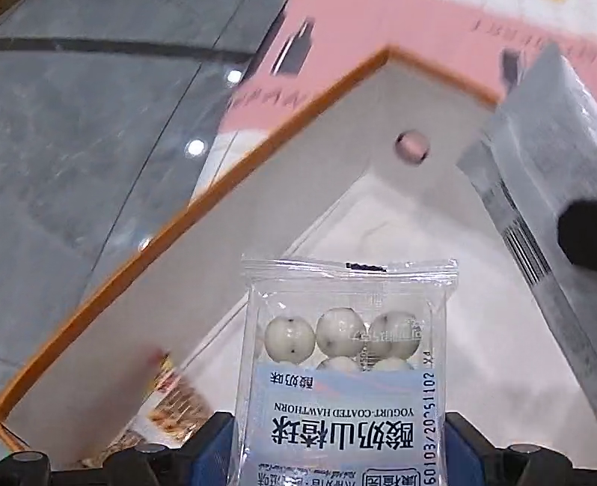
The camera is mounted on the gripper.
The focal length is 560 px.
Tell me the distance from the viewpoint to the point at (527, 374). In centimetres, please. 31.6 centimetres
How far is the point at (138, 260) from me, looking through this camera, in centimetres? 22.1 centimetres
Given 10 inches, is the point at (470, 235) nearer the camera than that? No
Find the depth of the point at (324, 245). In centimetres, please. 36.7 centimetres
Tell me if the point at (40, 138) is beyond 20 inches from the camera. Yes
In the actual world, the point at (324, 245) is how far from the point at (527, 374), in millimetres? 155 millimetres
